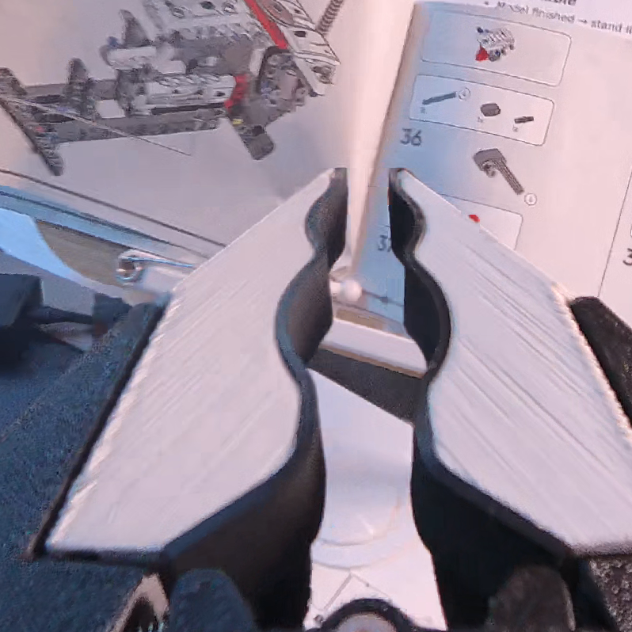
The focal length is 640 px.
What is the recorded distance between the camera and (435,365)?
0.100 meters

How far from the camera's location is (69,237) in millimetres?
303

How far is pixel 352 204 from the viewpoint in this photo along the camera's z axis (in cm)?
25.1

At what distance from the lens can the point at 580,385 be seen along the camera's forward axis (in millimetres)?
80

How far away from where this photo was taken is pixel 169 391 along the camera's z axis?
0.084 meters

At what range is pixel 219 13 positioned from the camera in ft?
0.781
